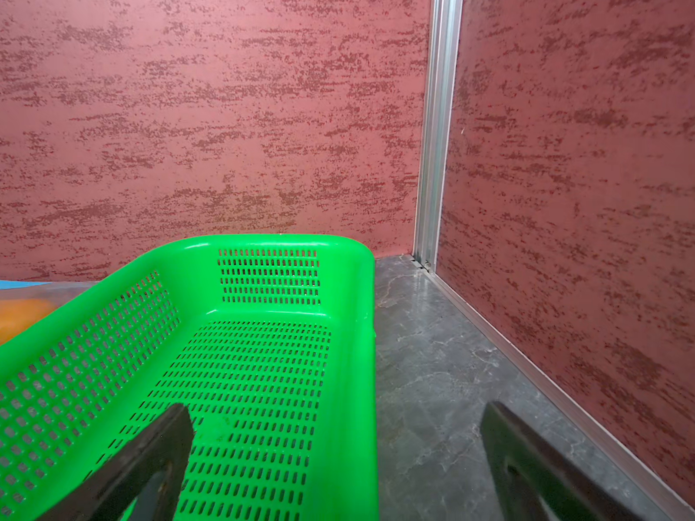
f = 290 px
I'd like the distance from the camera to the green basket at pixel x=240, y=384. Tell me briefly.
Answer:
Measured from the camera, the green basket at pixel x=240, y=384 is 11.3 inches away.
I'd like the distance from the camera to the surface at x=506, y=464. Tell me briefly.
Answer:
Measured from the camera, the surface at x=506, y=464 is 3.2 inches away.
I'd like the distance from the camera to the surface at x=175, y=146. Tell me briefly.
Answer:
Measured from the camera, the surface at x=175, y=146 is 15.7 inches away.
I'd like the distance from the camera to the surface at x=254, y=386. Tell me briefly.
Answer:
Measured from the camera, the surface at x=254, y=386 is 11.2 inches away.
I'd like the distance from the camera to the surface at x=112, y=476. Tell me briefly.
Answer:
Measured from the camera, the surface at x=112, y=476 is 2.5 inches away.
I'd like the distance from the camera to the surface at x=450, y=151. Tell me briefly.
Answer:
Measured from the camera, the surface at x=450, y=151 is 19.0 inches away.
